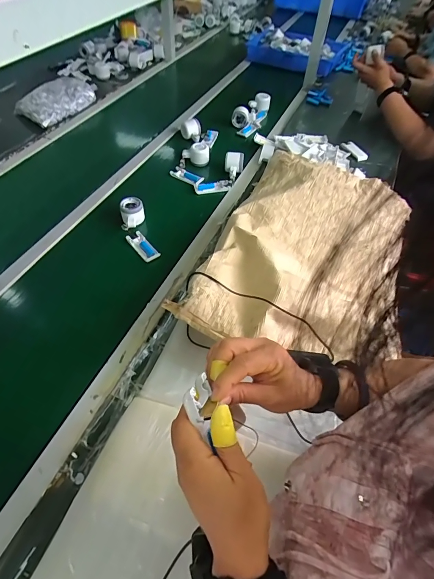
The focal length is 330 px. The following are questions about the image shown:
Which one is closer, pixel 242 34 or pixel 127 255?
pixel 127 255

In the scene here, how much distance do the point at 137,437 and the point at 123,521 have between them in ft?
0.37

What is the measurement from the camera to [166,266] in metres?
0.80

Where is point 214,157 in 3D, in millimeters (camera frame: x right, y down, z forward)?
(-9, -424, 1059)

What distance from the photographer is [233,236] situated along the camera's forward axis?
0.69 metres

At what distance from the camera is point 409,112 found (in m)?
1.16

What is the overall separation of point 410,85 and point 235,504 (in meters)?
1.62

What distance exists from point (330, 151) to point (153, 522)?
1076mm

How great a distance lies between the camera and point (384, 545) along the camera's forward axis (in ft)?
0.67

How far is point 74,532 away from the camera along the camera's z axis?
469 millimetres

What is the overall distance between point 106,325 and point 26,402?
24.3cm

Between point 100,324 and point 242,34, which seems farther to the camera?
point 242,34

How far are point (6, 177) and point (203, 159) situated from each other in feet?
1.86

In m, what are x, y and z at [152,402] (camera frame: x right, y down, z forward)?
(-0.114, 0.197, 0.579)

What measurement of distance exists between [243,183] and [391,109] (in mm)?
652

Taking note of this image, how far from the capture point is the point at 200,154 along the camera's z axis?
100.1 centimetres

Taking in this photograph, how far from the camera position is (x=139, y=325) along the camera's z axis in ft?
2.23

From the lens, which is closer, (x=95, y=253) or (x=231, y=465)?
(x=231, y=465)

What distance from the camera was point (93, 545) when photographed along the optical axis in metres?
0.46

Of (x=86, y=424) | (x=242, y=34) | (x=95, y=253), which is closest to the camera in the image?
(x=86, y=424)

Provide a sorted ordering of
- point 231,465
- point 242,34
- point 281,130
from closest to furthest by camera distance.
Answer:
point 231,465, point 281,130, point 242,34

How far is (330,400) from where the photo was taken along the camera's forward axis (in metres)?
0.36

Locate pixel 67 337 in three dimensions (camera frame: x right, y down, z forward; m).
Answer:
(-0.358, 0.114, 0.791)
